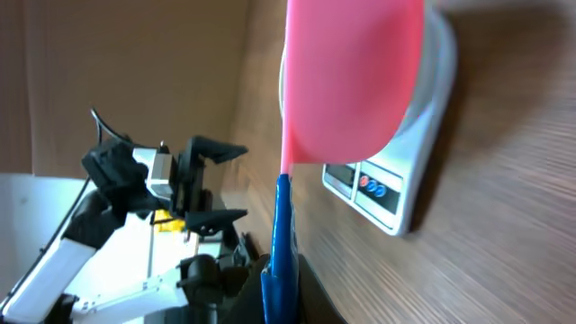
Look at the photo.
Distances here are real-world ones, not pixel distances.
> Tell me how far it is between pixel x=300, y=213 and pixel x=139, y=169. Roughly is fine.
261 millimetres
> Estimate the camera's range to pixel x=466, y=220. Roughly is fine.
233 millimetres
> Need depth of pixel x=550, y=142 from the camera. Roughly is fine.
187 millimetres
> Work out which of pixel x=211, y=127 and pixel x=300, y=213 is closer to the camera.
Pixel x=300, y=213
> How far is pixel x=457, y=76 from where the picture was taken? Roughly is fine.
251 millimetres
> Is pixel x=129, y=42 at a shallower depth than pixel x=139, y=169? Write 1 for yes and 0 for no.
0
